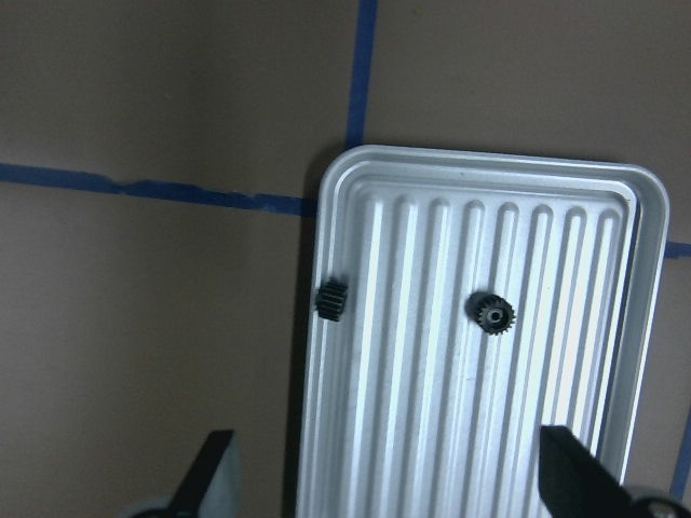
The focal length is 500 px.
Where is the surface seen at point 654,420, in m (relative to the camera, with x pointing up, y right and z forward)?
(-0.102, 0.194, 0.316)

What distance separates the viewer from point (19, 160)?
0.272 m

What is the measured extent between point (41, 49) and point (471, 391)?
30.7 centimetres

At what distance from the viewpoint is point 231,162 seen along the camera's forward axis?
0.279 m

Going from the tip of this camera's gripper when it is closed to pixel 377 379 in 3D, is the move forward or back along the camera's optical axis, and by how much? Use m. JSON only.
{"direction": "forward", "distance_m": 0.139}

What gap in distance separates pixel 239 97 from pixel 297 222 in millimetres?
75

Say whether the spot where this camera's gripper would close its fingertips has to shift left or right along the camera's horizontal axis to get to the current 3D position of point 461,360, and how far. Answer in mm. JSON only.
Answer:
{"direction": "right", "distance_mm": 56}

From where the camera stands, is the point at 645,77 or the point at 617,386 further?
the point at 617,386

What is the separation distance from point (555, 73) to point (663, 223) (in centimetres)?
10.6

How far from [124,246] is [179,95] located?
0.089 m

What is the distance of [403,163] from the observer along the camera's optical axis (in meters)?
0.279

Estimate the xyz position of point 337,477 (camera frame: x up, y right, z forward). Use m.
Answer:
(-0.133, -0.006, 0.305)

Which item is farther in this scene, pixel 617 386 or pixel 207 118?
pixel 617 386

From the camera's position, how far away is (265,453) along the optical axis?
0.304 m

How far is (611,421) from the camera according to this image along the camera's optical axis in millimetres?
311

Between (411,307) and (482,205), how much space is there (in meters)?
0.071

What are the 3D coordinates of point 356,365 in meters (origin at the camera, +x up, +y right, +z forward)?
(-0.063, 0.005, 0.297)

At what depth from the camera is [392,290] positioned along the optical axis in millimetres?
292

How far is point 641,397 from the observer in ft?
1.026

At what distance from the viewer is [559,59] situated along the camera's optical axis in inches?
11.06

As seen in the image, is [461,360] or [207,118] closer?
[207,118]

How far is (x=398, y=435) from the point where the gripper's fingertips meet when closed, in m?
0.154

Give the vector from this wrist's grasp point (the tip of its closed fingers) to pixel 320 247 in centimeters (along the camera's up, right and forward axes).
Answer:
(6.4, -2.7, 11.2)

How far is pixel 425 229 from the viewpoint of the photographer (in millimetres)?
288

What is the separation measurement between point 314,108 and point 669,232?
222 millimetres
